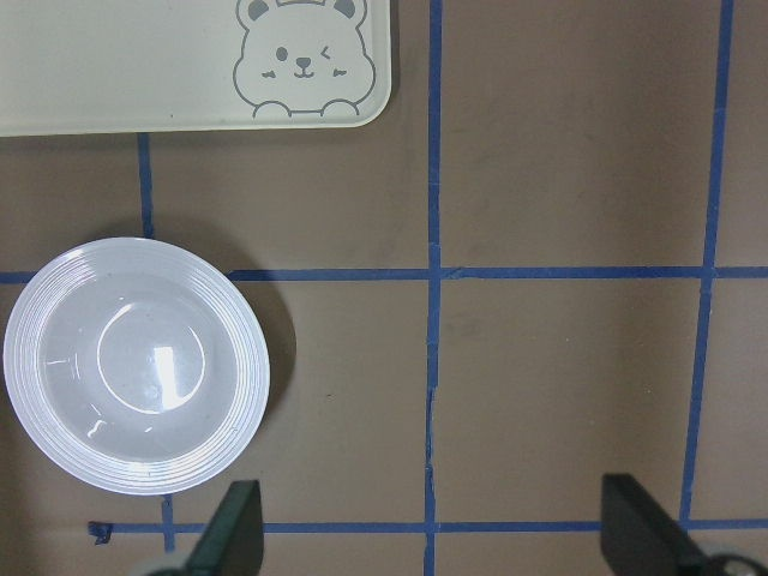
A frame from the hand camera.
State the distance between the gripper fingertips and the round plate at (137, 360). Answer in centimeters. -> Looks like 40.5 centimeters.
